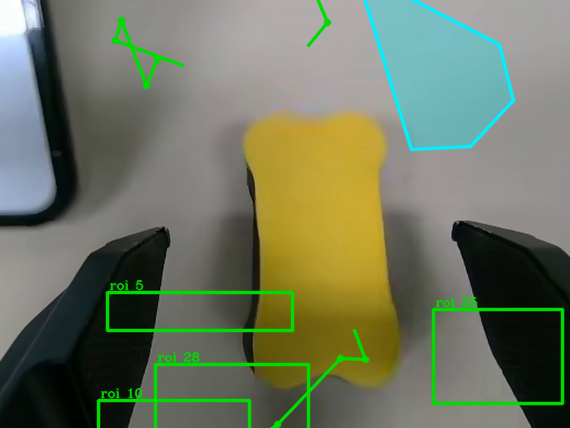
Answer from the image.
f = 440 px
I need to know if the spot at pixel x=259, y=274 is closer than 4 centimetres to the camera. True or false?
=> false
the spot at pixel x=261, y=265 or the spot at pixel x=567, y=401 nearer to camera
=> The spot at pixel x=567, y=401 is closer to the camera.
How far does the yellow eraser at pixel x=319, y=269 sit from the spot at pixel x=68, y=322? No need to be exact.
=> They're about 6 centimetres apart.
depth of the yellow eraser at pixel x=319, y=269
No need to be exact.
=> Somewhere near 10 centimetres.
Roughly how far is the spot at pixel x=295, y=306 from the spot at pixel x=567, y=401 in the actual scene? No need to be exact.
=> Close to 5 centimetres.
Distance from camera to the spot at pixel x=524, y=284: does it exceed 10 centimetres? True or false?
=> false
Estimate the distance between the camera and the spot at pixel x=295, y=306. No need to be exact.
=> Close to 10 centimetres.
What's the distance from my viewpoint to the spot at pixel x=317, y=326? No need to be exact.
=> I'd say 10 centimetres.
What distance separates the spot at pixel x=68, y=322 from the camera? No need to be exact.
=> Somewhere near 6 centimetres.
